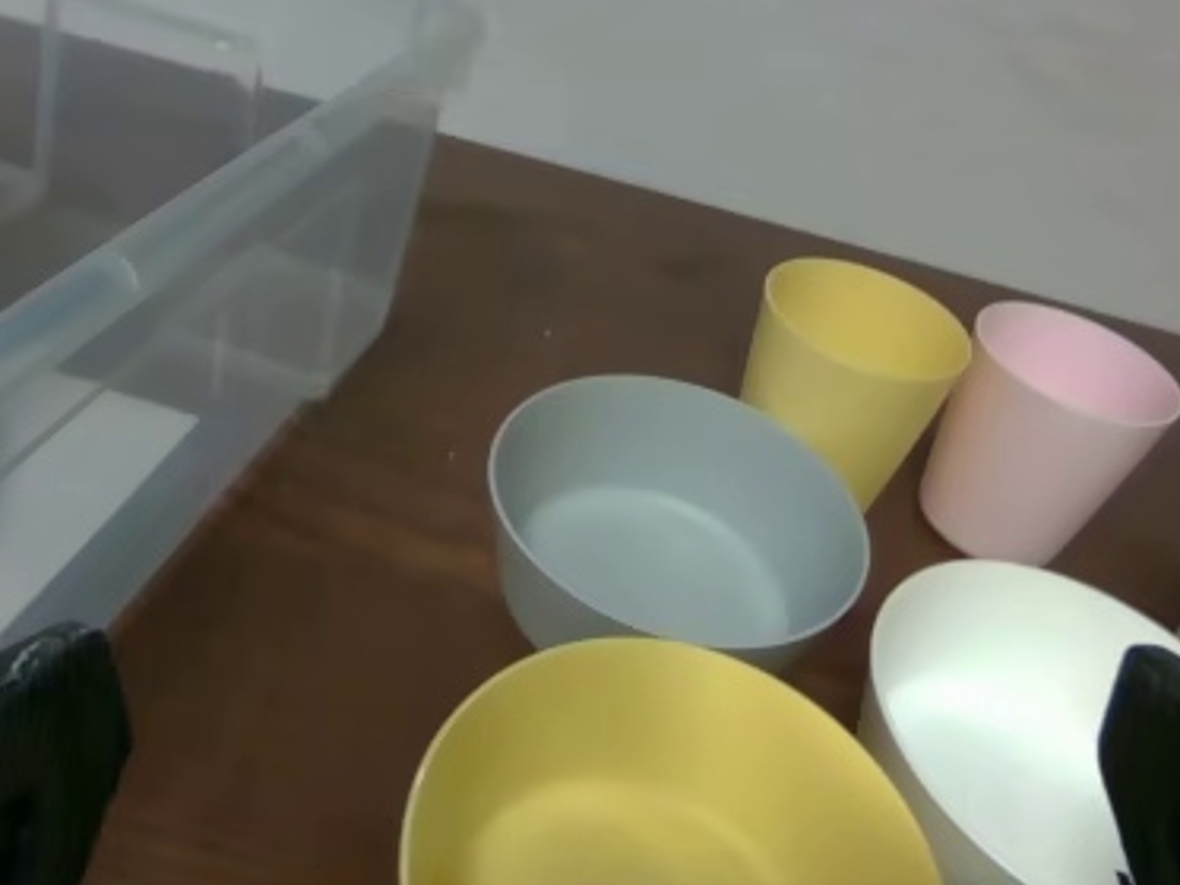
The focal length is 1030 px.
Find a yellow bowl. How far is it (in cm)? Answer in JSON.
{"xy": [646, 788], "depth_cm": 27.0}
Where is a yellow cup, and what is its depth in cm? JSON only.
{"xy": [820, 380], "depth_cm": 34.1}
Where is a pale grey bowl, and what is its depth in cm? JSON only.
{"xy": [681, 538], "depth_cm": 36.2}
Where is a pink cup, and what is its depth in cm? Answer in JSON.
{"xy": [1061, 412], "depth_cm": 34.2}
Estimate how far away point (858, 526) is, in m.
0.32
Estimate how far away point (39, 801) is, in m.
0.08
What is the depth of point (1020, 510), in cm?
37.4
